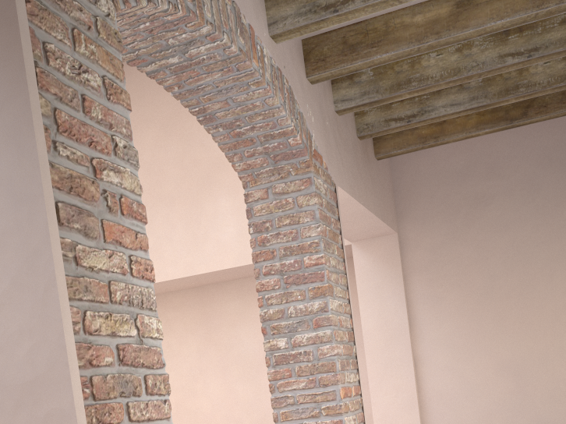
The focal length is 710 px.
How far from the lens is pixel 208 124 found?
11.8 ft

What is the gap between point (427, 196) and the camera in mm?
5942

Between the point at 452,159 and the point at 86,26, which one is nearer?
the point at 86,26

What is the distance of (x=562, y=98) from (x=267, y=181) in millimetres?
2356

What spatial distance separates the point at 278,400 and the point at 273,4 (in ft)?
6.07

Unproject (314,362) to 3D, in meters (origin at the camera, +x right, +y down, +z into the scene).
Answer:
(0.17, 0.76, 3.63)

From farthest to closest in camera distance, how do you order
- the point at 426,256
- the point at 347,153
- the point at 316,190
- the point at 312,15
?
the point at 426,256, the point at 347,153, the point at 316,190, the point at 312,15

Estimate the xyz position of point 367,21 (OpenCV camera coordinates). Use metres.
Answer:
(0.42, -0.90, 3.93)

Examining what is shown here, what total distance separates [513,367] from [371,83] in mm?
2511

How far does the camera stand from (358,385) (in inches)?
153

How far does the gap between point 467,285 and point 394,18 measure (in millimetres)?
2517

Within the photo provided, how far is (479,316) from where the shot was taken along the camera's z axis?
5.62 metres

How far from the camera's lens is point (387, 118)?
16.2ft

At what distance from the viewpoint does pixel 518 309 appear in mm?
5533

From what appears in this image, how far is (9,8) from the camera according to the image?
1727 mm

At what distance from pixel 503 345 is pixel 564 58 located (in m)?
2.09

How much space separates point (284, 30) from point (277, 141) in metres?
0.49

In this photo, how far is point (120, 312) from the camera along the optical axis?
181 cm

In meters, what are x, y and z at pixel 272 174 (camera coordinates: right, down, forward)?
(-0.05, -0.18, 3.87)

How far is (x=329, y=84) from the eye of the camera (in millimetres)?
4472

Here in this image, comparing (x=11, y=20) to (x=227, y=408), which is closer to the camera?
(x=11, y=20)

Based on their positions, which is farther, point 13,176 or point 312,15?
point 312,15

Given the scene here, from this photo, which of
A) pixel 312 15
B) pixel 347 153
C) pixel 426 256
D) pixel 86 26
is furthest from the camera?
pixel 426 256
